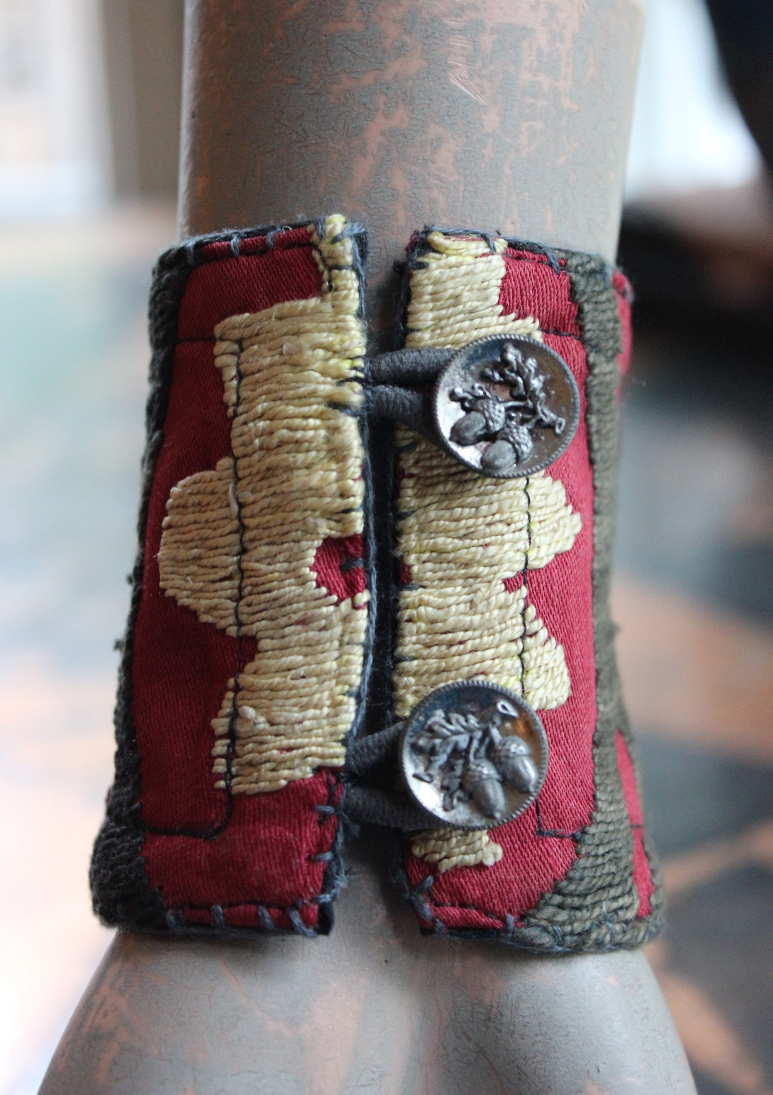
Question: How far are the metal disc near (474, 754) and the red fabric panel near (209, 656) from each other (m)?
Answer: Around 0.035 metres.

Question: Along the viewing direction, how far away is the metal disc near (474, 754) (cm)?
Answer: Around 19.2 centimetres.

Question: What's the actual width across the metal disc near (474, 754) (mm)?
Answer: Around 18 millimetres.

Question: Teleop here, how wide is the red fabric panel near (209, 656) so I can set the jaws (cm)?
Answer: Around 2.8 centimetres.

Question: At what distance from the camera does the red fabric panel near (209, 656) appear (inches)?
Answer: Around 7.8 inches.

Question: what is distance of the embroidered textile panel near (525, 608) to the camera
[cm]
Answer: Around 20.0 centimetres.

